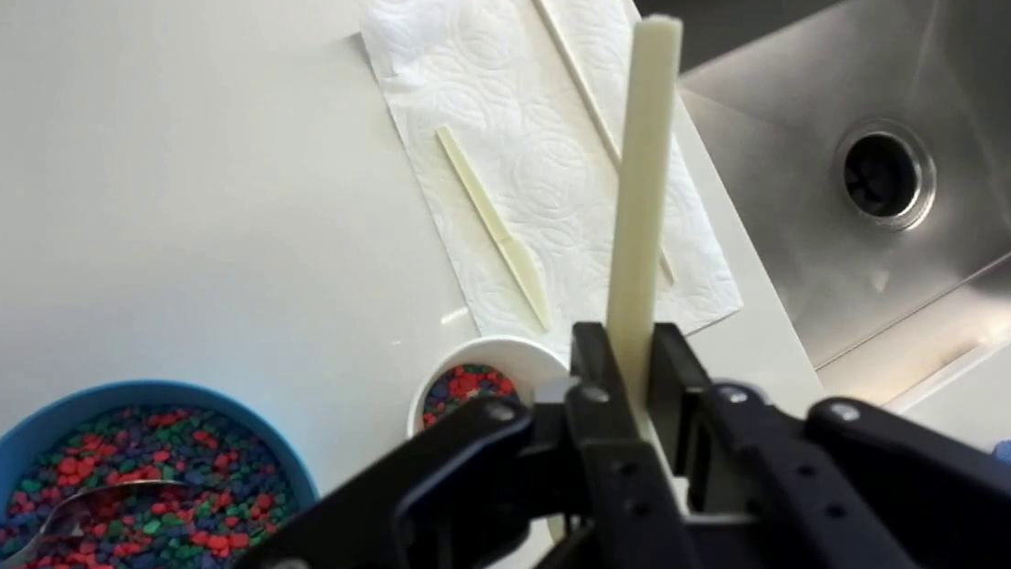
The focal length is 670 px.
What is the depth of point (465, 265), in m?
0.432
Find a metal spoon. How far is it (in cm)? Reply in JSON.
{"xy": [33, 547], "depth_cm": 32.4}
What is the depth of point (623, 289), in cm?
15.4
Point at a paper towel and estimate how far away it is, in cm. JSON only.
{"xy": [542, 133], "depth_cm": 44.7}
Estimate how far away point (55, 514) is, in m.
0.331
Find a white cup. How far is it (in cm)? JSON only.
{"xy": [510, 347], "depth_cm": 33.3}
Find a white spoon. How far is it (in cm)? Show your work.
Position in the image: (644, 160)
Edges: (616, 218), (663, 223)
Apparent span = √((663 − 616)² + (223 − 218)²) = 47 px
Actual span ≈ 1.1 cm
Distance = focal length × actual span / apparent span = 670 × 1.1 / 47 = 15.7 cm
